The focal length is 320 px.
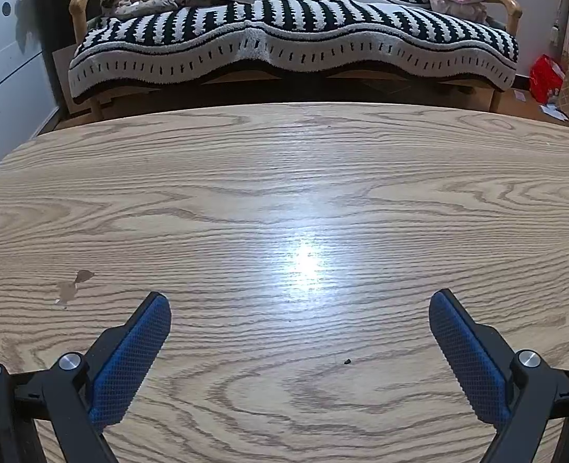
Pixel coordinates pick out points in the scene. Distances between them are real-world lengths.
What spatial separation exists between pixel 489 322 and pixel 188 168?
0.324m

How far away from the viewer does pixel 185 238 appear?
0.267 metres

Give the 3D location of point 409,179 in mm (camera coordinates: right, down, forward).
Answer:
(133, -53, 319)

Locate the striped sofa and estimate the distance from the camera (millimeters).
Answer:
[295, 16], 812 millimeters

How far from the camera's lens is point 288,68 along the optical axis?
2.898ft

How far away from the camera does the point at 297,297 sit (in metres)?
0.231

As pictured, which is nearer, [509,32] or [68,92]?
[509,32]

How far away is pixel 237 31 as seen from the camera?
2.598 feet

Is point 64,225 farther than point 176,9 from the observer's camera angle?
No

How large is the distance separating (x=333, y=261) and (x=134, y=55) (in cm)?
91.9

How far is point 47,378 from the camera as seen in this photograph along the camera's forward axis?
0.193 ft

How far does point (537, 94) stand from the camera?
1634 mm

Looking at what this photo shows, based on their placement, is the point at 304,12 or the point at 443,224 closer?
the point at 443,224

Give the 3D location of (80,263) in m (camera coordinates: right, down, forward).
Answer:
(-0.183, 0.032, 0.246)

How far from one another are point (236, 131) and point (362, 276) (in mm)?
241

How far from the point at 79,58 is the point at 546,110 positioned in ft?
8.611

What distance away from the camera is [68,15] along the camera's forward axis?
987mm

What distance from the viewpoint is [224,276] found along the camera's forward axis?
0.242 meters
